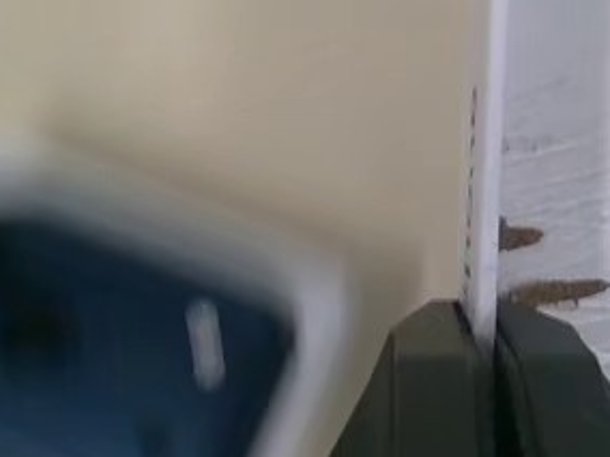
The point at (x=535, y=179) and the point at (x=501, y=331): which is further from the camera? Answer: The point at (x=535, y=179)
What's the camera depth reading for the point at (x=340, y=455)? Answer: 69 mm
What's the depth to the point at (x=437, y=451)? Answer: 66 mm
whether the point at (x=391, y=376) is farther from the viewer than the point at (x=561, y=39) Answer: No
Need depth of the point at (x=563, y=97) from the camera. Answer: 113 mm
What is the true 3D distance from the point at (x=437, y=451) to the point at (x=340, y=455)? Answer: 8 mm
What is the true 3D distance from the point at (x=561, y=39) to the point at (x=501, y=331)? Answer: 52 mm
